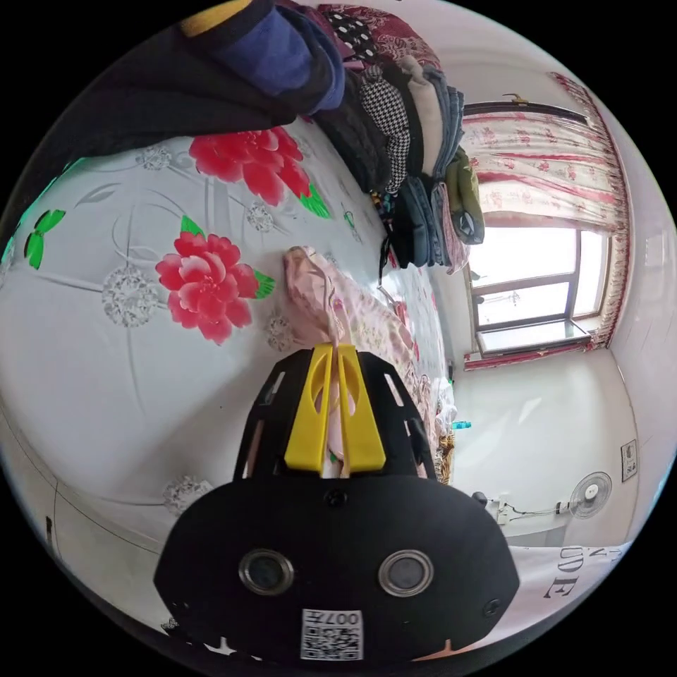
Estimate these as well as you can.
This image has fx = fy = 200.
Input: Of the two, the garment at column 367, row 316 and pixel column 395, row 215, which is closest to the camera?
Output: garment at column 367, row 316
Input: Depth to pixel column 203, row 313, please. Give it in inches. A rough figure will do.
Output: 4
Input: What is the range offset of pixel column 369, row 171 behind pixel column 295, row 168, in inches? A rough figure will do.
Output: 7
Input: Is pixel column 199, row 397 more distant from the camera than 6 inches?
Output: No
Input: How much distance separates the camera from pixel column 199, row 274, in inches? A rough figure will do.
Output: 4
Input: How far is pixel column 453, row 282 from me, looking through this camera, in inches? A rough figure will do.
Output: 66
